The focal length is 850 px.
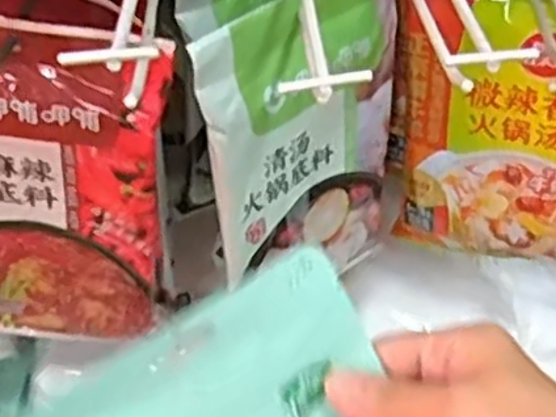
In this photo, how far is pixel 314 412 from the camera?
0.353 metres

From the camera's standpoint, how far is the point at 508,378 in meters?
0.316

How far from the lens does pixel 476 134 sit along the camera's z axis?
551 mm

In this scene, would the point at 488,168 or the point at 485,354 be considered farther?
the point at 488,168

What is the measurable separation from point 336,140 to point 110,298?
176 millimetres

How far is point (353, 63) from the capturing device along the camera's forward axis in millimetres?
495

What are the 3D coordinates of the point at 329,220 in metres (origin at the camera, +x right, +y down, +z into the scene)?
(0.034, 0.008, 0.556)

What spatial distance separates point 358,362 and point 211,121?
0.155m

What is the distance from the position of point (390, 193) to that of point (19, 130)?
327 mm

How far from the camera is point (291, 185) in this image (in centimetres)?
51.4

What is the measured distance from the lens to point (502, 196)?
0.574 meters

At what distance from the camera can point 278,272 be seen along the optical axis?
34.3cm

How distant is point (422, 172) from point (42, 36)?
273mm

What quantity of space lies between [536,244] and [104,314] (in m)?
0.302

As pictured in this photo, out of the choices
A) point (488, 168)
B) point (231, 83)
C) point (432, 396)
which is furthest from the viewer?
point (488, 168)

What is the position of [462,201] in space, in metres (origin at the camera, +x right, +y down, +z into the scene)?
(0.129, -0.005, 0.590)

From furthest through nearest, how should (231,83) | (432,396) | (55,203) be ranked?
1. (55,203)
2. (231,83)
3. (432,396)

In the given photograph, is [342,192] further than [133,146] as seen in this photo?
Yes

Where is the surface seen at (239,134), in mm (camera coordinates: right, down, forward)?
(-21, -40, 453)

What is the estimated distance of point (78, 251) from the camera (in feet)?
1.720

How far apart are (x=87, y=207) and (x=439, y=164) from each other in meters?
0.237

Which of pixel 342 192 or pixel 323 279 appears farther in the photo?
pixel 342 192

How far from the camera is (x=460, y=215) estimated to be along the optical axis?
1.970ft
